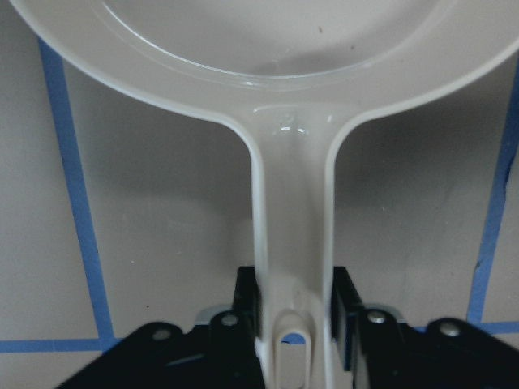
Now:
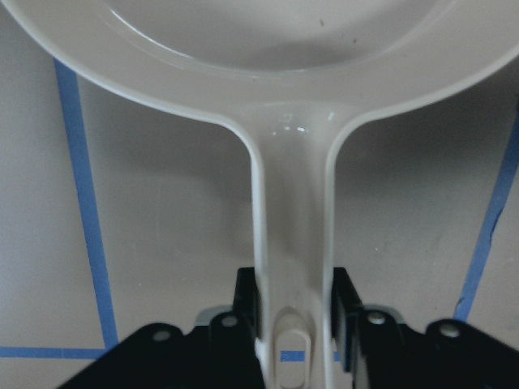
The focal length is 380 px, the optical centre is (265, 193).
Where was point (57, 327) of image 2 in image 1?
[50, 315]
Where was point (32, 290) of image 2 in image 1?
[21, 274]
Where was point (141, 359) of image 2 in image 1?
on the gripper
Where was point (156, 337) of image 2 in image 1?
on the gripper
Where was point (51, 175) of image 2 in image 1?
[37, 144]
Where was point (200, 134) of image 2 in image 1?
hidden
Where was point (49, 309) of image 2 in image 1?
[40, 296]
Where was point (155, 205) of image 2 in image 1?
[147, 171]
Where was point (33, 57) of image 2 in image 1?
[15, 17]
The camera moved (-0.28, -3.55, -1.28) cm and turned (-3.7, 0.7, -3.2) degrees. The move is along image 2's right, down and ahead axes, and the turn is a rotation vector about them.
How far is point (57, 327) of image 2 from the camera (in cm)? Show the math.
Same point in image 1: (50, 315)
Lens distortion: small
Corrected for the turn = (50, 315) rotated by (3.7, -0.7, 3.2) degrees = (42, 277)
Shift in y = 277 - 327 = -50 px
Pixels from centre = 277 - 193 = 84 px
Depth = (focal length * move down - pixels from centre * move ahead) / shift = (380 * (-3.55) - 84 * (-1.28)) / (-50) = (-1349 - (-107.52)) / (-50) = -1241.48 / (-50) = 24.8 cm
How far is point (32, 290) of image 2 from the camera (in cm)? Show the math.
Same point in image 1: (21, 274)
Lens distortion: small
Corrected for the turn = (21, 274) rotated by (3.7, -0.7, 3.2) degrees = (14, 235)
Shift in y = 235 - 290 = -55 px
Pixels from centre = 235 - 193 = 42 px
Depth = (focal length * move down - pixels from centre * move ahead) / shift = (380 * (-3.55) - 42 * (-1.28)) / (-55) = (-1349 - (-53.76)) / (-55) = -1295.24 / (-55) = 23.5 cm
